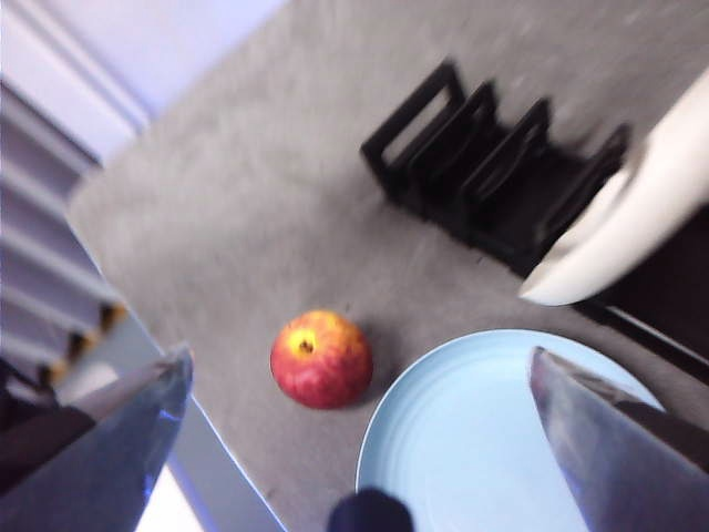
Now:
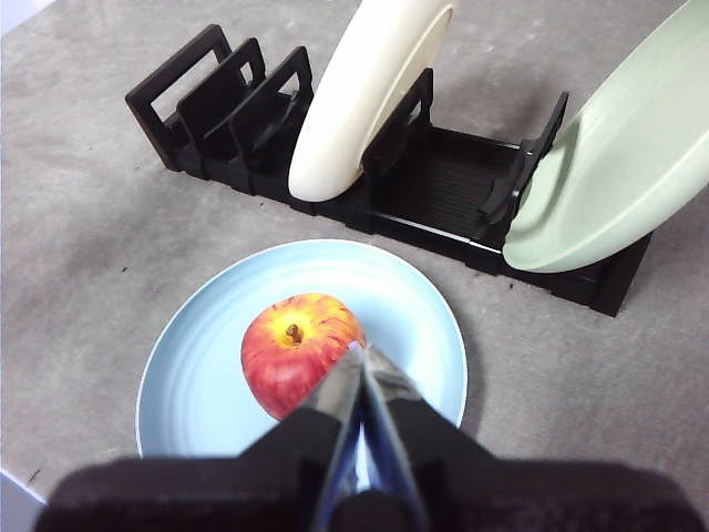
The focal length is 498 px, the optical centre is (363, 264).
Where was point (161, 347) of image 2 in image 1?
[379, 411]
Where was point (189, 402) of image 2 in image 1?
[400, 469]
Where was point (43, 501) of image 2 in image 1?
[276, 520]
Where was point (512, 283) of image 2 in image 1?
out of view
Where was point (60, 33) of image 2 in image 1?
[296, 34]
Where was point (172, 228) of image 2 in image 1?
[390, 272]
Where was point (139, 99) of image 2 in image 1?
[370, 149]
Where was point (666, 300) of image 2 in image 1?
out of view
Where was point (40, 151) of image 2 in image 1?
[279, 167]
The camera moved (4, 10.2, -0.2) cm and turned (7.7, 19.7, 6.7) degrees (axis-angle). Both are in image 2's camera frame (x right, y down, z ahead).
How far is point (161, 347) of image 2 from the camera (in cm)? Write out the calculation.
In image 1: (379, 411)
Lens distortion: small
With the camera's turn undone = (379, 411) rotated by (-7.7, -19.7, -6.7) degrees = (222, 504)
Parallax in y = 504 - 347 = 157 px
Pixels from centre = 504 - 264 = 240 px
Depth = (focal length * move down - pixels from centre * move ahead) / parallax = (498 * 10.2 - 240 * (-0.2)) / 157 = (5079.6 - (-48)) / 157 = 5127.6 / 157 = 32.7 cm
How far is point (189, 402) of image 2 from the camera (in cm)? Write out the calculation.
In image 1: (400, 469)
Lens distortion: small
With the camera's turn undone = (400, 469) rotated by (-7.7, -19.7, -6.7) degrees = (253, 564)
Parallax in y = 564 - 402 = 162 px
Pixels from centre = 564 - 264 = 300 px
Depth = (focal length * move down - pixels from centre * move ahead) / parallax = (498 * 10.2 - 300 * (-0.2)) / 162 = (5079.6 - (-60)) / 162 = 5139.6 / 162 = 31.7 cm
